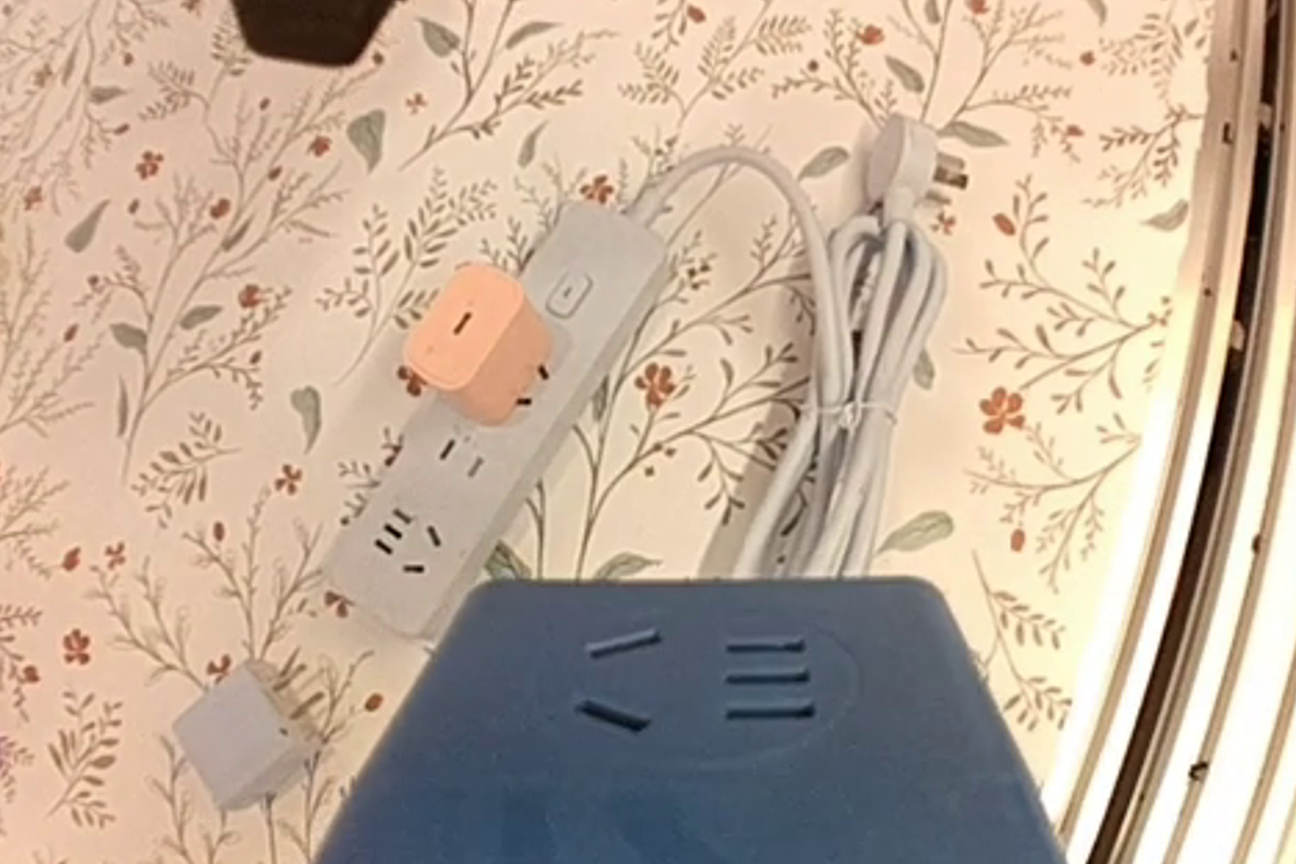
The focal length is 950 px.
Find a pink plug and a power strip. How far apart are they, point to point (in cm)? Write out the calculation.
Pink plug: at (483, 339), depth ≈ 29.2 cm
Power strip: at (408, 558), depth ≈ 31.6 cm
Gap across the image ≈ 8.1 cm
Depth gap = 31.6 - 29.2 = 2.4 cm
Total distance = √(gap across the image² + depth gap²) = √(8.1² + 2.4²) = 8.4 cm
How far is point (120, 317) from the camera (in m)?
0.386
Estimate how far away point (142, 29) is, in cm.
44.1
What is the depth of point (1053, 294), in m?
0.356
